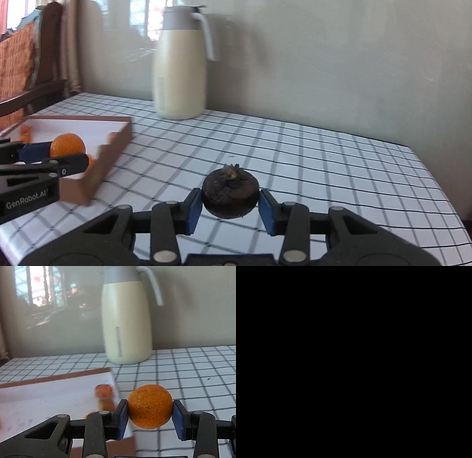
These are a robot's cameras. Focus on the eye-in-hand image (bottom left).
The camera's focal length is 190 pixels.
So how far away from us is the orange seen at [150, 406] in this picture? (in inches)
5.3 in
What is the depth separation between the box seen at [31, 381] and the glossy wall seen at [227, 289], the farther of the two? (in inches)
5.1 in
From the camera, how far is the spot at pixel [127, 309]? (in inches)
18.3 in
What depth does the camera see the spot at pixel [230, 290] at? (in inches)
20.0 in
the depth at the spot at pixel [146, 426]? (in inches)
5.4 in
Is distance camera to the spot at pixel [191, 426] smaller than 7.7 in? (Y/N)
Y
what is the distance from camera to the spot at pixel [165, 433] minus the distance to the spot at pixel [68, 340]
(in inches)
-16.4 in
